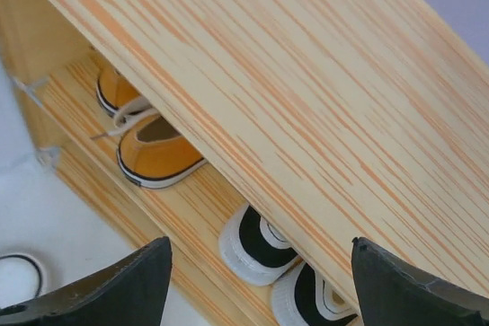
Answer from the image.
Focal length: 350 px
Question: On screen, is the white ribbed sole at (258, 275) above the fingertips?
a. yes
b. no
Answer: b. no

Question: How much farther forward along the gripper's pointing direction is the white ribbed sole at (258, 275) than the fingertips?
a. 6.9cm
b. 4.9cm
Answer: a. 6.9cm

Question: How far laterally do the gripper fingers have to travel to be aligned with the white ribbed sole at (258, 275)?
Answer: left 0.4cm

